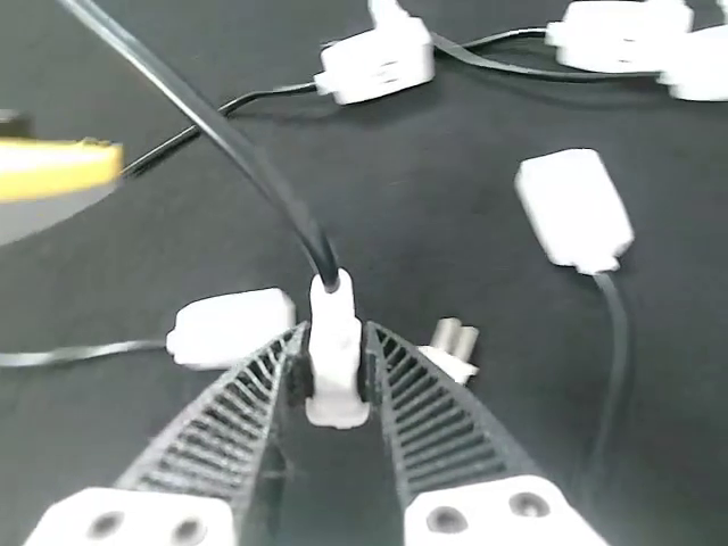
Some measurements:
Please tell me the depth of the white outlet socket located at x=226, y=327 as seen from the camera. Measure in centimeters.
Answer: 23.3 cm.
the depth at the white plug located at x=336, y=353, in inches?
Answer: 4.9 in.
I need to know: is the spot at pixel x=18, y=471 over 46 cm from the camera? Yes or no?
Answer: No.
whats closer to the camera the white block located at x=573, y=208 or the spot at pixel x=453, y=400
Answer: The spot at pixel x=453, y=400.
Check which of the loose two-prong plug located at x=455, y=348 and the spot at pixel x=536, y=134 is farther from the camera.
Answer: The spot at pixel x=536, y=134.
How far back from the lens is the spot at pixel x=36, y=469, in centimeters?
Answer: 23.7 cm.
